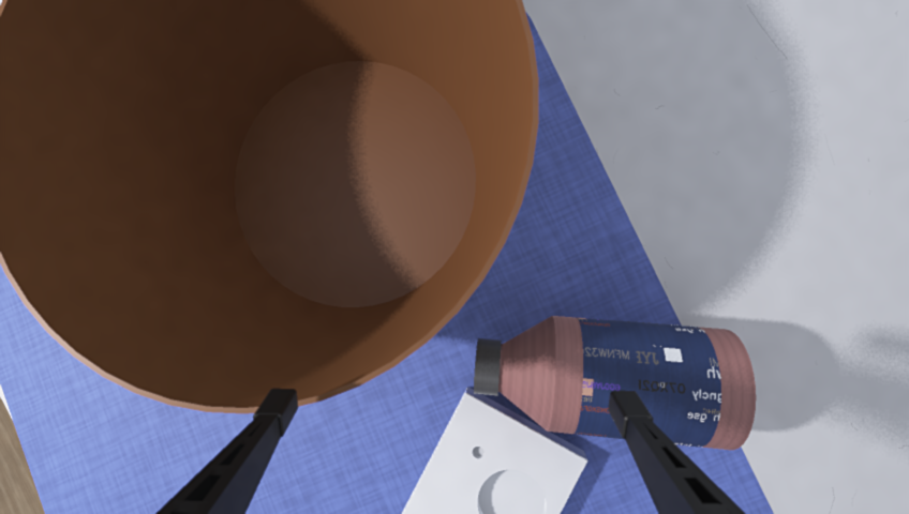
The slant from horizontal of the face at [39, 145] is 83 degrees.
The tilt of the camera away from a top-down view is 7 degrees.
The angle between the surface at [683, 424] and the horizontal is 27 degrees.
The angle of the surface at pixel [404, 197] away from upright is 90 degrees.
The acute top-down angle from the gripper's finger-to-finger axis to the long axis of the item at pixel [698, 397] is 4 degrees.
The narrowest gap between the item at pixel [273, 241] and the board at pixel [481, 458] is 59 mm.
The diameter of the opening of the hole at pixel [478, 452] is 7 mm.
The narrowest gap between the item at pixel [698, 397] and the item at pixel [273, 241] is 32 mm.
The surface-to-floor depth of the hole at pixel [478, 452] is 4 mm.
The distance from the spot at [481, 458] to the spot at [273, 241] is 188 mm.
